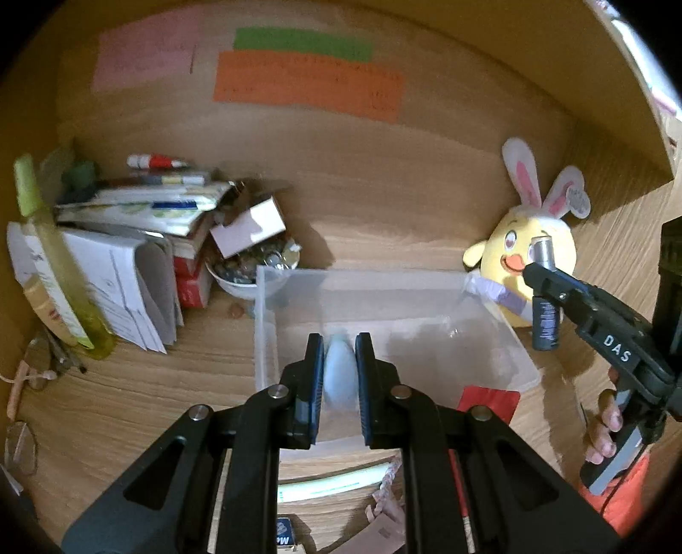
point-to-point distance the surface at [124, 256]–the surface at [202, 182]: 4.7 in.
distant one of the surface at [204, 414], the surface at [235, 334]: The surface at [235, 334].
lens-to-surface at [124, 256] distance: 5.5 in.
